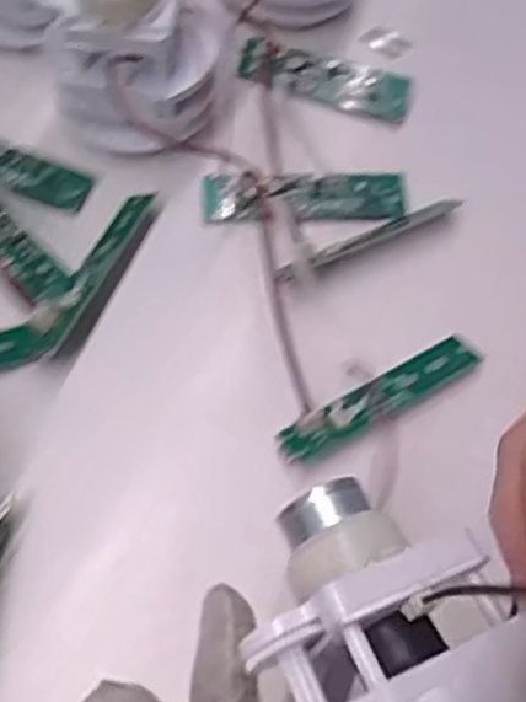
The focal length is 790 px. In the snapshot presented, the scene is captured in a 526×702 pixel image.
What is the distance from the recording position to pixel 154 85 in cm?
31.5

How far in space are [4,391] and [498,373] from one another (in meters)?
0.18

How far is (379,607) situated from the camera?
17.7cm

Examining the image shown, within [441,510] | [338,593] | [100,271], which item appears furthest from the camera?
[100,271]

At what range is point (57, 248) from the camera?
1.058ft

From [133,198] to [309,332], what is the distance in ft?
0.32

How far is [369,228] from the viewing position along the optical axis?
0.33 metres

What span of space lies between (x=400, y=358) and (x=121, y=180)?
0.458 feet

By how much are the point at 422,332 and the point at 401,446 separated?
50 millimetres

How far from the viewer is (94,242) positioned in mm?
327

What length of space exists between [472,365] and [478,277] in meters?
0.04

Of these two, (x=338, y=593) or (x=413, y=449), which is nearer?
(x=338, y=593)

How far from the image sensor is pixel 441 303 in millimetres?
315

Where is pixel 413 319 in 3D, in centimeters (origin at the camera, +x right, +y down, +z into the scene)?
(5.9, -1.3, 31.1)

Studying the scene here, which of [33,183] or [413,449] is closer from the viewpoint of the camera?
[413,449]

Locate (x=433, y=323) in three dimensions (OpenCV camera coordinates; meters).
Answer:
(0.067, -0.011, 0.312)

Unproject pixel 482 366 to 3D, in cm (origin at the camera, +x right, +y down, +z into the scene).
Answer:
(8.4, 0.6, 30.2)

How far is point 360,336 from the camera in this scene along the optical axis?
304 millimetres

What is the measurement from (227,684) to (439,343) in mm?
161

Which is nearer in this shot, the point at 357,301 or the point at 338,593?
the point at 338,593

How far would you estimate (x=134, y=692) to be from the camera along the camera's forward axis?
17.6 cm

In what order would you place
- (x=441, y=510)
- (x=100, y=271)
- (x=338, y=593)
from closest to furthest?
1. (x=338, y=593)
2. (x=441, y=510)
3. (x=100, y=271)

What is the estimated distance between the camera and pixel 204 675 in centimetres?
19.6
